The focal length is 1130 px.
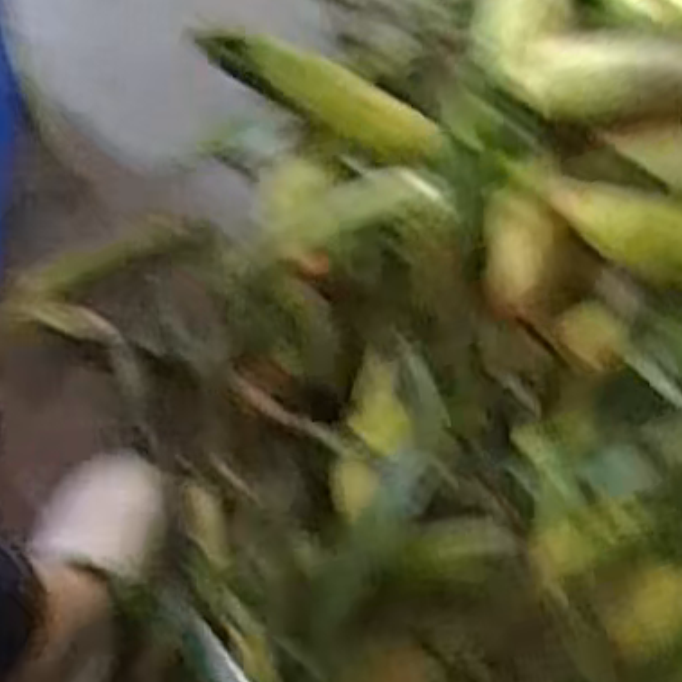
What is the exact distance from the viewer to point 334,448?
31.76 inches

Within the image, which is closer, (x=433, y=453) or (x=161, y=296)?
(x=433, y=453)

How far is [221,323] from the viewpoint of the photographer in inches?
37.80

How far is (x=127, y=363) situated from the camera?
913 mm

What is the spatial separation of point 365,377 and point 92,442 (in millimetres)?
256

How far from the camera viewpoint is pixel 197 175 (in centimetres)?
108.3

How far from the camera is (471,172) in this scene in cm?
84.0

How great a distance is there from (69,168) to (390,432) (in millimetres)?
499

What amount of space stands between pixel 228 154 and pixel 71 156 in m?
0.168

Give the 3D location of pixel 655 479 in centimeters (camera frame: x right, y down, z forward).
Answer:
(19.6, 8.5, 72.3)

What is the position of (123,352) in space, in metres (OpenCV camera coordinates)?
(-0.176, 0.009, 0.911)

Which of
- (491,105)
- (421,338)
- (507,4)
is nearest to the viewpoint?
(421,338)

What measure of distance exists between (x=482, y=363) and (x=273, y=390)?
0.157 meters

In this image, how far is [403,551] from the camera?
720 millimetres

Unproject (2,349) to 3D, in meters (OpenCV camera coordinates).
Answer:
(-0.283, 0.007, 0.936)

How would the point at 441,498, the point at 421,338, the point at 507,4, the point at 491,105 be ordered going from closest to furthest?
the point at 441,498
the point at 421,338
the point at 491,105
the point at 507,4

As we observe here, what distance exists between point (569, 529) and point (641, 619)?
67 millimetres

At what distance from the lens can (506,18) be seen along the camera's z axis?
101.8 centimetres

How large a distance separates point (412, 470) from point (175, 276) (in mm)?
283

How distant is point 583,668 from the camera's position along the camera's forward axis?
27.74 inches

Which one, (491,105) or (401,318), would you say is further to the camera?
(491,105)

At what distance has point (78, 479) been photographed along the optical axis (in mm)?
869
